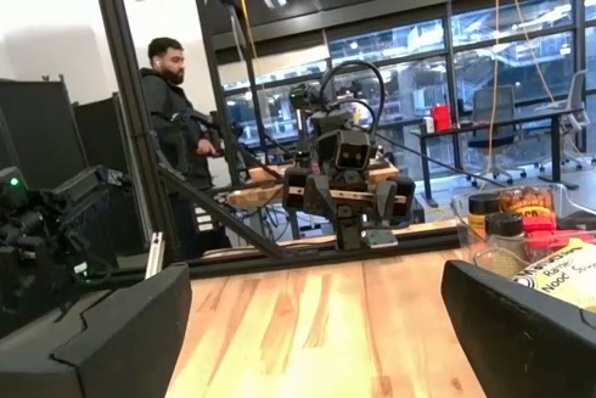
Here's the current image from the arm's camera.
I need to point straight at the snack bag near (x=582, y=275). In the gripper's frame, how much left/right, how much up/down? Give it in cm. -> Go 24.1 cm right and 11.0 cm down.
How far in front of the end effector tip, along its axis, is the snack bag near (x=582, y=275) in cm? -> 20.3 cm more.
